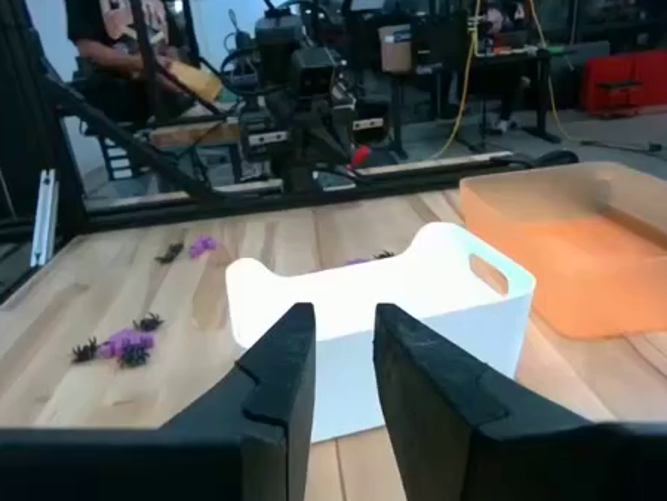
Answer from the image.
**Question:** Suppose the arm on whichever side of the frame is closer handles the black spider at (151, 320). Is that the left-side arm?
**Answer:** Yes.

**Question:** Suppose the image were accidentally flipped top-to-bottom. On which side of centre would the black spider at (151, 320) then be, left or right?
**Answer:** Left.

